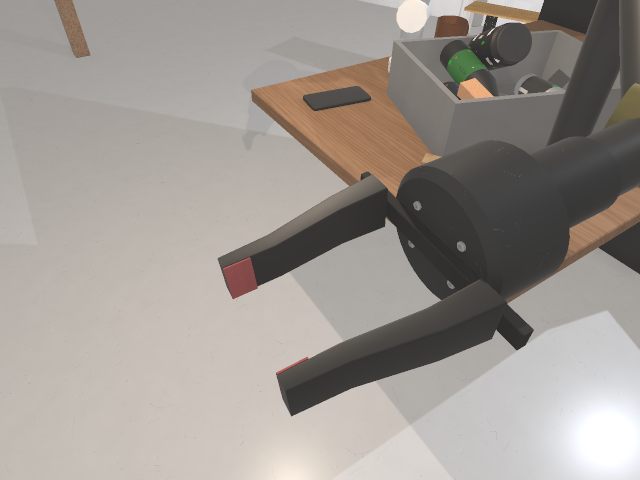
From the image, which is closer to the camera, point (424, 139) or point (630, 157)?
point (630, 157)

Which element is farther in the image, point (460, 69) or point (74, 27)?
point (74, 27)

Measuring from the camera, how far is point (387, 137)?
2.854ft

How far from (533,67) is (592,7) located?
19.35 inches

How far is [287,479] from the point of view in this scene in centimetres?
98.6

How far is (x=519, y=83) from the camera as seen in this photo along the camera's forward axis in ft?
2.976

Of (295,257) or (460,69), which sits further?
(460,69)

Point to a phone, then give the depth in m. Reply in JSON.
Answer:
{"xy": [336, 98], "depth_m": 0.975}

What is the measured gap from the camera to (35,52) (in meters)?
2.805

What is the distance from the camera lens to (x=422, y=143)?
33.68 inches

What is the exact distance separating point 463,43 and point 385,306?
0.760 meters

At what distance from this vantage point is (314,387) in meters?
0.173

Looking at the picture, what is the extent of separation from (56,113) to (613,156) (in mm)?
2546

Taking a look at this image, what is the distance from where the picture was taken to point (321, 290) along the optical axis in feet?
4.569

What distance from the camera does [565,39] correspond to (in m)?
0.972

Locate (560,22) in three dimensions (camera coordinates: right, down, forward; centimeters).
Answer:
(76.4, -69.1, 139.3)

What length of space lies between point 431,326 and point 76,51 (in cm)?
322.1

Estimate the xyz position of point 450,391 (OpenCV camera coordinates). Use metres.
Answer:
(0.342, 0.397, 1.148)
